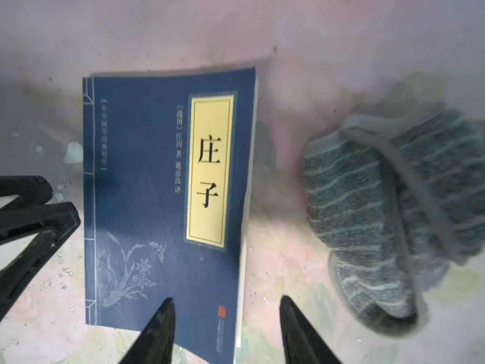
Which lateral direction should the book be displaced in so that it is horizontally centred in the frame, the camera remaining stationary? Answer: right
What lateral direction should the gripper take to retreat from the yellow label? Answer: right
Is 10 centimeters of forward travel enough to carry the fingertips beyond the point where they line up with the yellow label? Answer: yes
